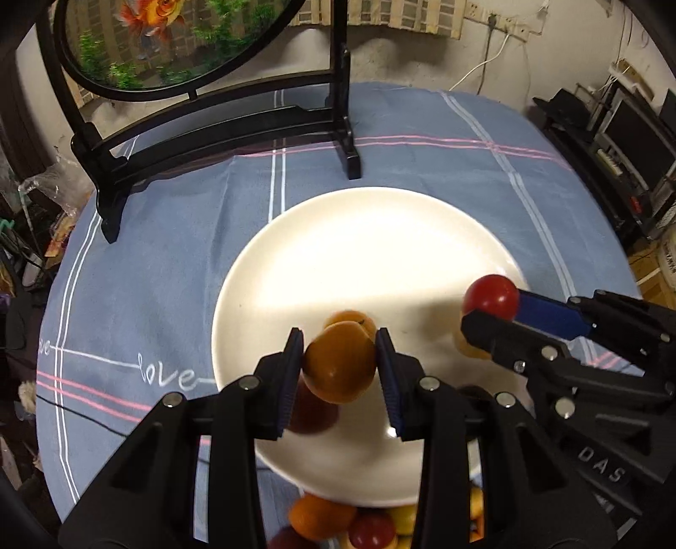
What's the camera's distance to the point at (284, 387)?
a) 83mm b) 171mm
a)

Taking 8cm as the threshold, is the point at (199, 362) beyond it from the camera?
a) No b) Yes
b)

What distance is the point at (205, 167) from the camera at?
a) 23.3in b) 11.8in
b)

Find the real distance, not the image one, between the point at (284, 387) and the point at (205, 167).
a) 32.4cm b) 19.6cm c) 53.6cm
a)

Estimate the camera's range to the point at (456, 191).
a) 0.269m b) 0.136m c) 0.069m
a)

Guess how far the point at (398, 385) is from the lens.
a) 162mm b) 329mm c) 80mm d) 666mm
c)

